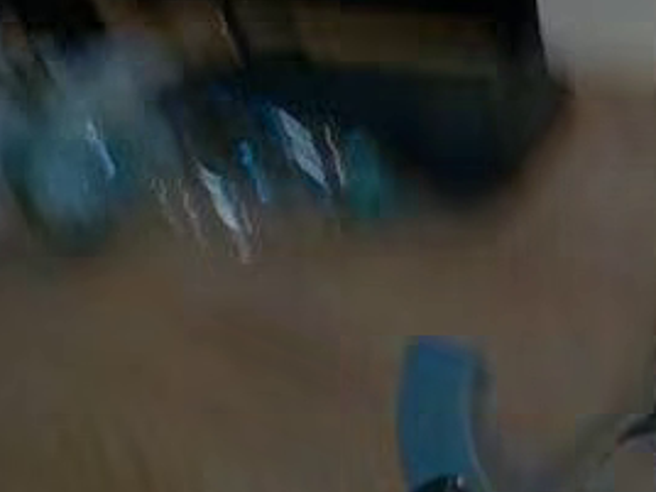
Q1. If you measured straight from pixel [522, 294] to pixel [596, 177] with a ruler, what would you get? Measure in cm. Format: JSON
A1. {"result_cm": 7.4}

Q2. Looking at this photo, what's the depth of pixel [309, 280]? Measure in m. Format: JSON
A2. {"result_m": 0.361}

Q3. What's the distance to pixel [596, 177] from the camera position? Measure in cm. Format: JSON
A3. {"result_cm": 37.2}

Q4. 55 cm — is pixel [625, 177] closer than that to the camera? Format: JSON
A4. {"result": true}

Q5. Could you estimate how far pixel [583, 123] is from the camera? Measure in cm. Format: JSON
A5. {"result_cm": 40.4}

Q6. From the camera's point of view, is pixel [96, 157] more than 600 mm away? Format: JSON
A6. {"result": false}

